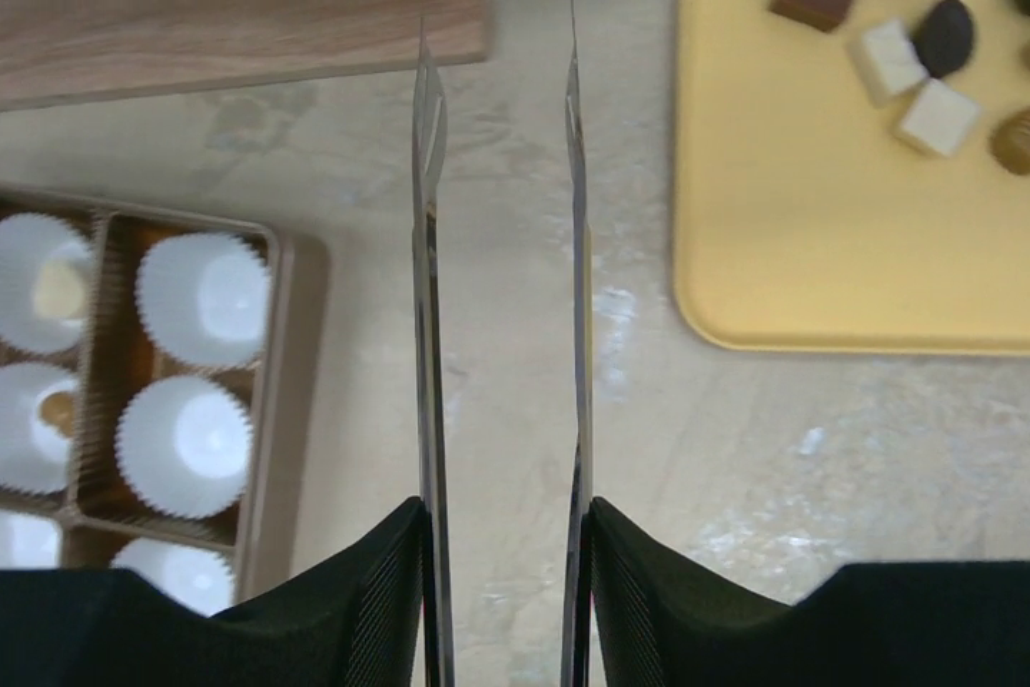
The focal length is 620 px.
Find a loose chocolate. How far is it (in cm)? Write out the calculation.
Position in the image: (936, 118)
Edges: (913, 104), (964, 136)
Apparent span = √((964 − 913)² + (136 − 104)²) = 60 px
True span ≈ 2.8 cm
Depth = focal length × true span ÷ apparent span = 620 × 2.8 ÷ 60 = 28.9 cm
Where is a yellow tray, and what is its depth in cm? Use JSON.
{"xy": [831, 274], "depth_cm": 31.2}
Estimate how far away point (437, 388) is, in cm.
33.6
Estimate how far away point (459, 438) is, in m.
0.34
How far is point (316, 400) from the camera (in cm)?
34.2
